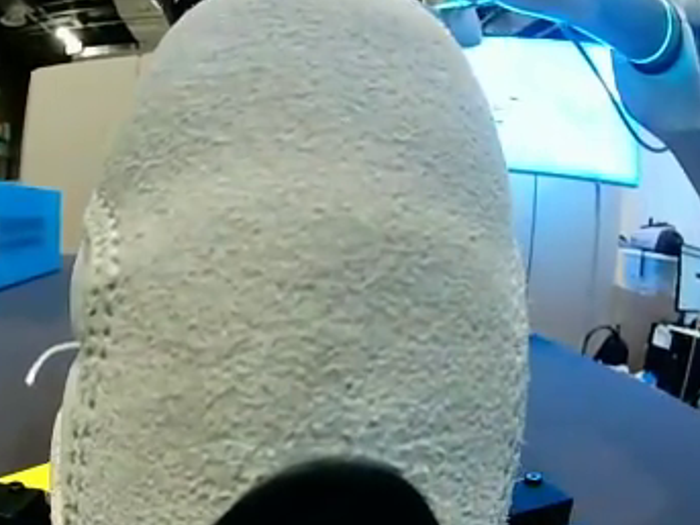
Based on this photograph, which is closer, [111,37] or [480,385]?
[480,385]

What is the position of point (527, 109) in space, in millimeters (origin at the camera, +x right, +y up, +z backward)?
(844, 698, -1791)

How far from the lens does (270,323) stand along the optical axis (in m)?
0.041

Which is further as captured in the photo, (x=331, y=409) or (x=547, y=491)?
(x=547, y=491)

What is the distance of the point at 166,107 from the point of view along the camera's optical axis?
4.3cm

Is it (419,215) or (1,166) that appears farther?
(1,166)

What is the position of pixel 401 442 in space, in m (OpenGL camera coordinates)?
(0.006, -0.019, -0.043)

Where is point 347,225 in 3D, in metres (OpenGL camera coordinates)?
(0.000, 0.004, -0.045)

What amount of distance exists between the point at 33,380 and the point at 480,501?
0.249 metres

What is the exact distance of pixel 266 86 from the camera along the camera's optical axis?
0.147 feet

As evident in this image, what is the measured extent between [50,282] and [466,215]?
2.025 ft

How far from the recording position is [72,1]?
163.27 inches

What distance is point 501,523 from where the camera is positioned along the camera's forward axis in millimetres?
48

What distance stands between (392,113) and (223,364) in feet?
0.111

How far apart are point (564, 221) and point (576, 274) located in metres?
0.338

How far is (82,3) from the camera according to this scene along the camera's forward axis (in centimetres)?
429.9

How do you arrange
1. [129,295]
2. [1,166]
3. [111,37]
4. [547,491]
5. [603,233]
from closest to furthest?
[129,295] → [547,491] → [603,233] → [1,166] → [111,37]

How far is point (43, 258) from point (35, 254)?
3.2 centimetres

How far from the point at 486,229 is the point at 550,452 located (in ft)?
0.624

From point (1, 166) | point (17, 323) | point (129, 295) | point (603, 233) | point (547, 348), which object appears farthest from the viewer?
point (1, 166)

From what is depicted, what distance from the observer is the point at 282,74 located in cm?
4.5

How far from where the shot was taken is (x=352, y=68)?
0.157 feet

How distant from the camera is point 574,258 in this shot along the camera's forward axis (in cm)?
248.2
